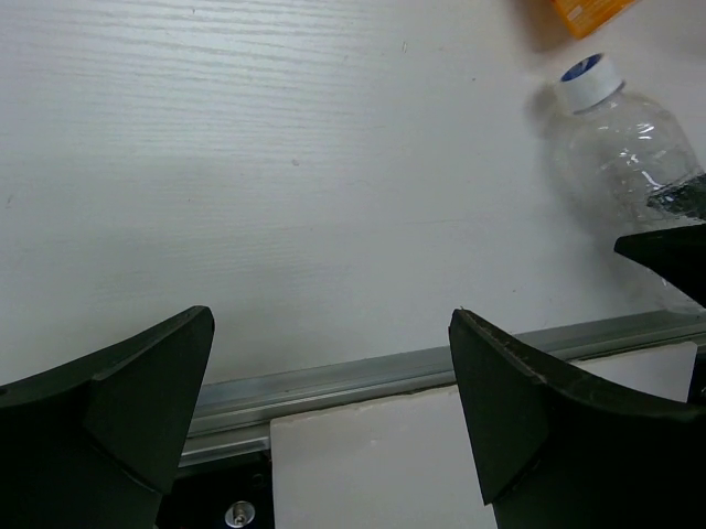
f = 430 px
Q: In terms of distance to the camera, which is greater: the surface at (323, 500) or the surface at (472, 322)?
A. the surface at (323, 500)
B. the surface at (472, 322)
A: A
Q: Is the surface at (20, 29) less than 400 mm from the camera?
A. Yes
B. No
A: A
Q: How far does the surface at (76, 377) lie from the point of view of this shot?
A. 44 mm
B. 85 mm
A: B
